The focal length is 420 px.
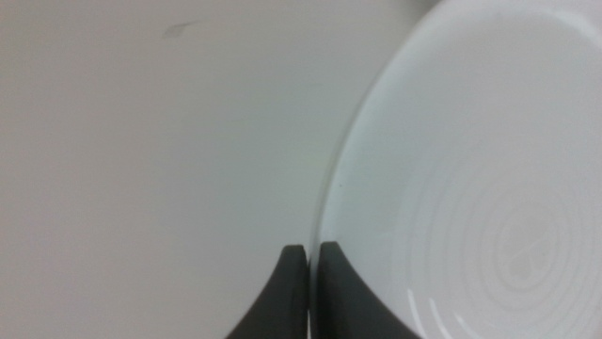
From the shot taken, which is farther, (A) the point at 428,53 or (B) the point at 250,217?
(B) the point at 250,217

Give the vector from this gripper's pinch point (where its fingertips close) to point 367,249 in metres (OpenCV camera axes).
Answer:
(0.015, -0.005, 0.009)

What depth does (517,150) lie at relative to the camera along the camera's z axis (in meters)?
0.136

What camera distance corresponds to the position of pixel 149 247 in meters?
0.257

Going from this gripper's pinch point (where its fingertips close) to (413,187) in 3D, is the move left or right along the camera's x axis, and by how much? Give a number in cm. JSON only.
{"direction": "right", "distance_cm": 2.9}

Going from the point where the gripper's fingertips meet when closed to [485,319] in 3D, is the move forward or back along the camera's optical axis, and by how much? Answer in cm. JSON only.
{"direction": "forward", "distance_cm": 2.0}

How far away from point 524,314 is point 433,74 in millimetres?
85

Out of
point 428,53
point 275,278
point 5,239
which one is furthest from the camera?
point 5,239

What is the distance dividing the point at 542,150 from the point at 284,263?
9.4cm

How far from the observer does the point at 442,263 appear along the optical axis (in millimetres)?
134

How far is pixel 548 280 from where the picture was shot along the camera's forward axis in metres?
0.144

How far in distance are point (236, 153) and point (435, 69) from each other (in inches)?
6.35

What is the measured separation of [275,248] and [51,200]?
13.4 cm

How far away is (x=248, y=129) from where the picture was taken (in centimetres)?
26.7

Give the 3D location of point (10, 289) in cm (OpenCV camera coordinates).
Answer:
(-16.9, 6.8, 24.4)

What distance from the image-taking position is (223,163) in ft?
0.867

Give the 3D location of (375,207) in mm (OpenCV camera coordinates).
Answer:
(21, 11, 128)

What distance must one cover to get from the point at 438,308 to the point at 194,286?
169 millimetres

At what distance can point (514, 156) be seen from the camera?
0.447 ft

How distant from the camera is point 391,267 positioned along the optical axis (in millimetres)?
130

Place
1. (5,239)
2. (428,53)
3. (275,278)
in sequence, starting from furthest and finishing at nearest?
(5,239), (428,53), (275,278)

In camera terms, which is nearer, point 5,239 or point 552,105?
point 552,105

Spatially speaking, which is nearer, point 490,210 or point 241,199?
point 490,210

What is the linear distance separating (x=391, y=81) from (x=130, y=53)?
7.50 inches

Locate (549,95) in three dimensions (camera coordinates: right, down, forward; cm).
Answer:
(7.9, -2.5, 13.8)

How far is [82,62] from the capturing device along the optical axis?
0.831ft

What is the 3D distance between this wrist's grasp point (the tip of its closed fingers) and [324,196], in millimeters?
154
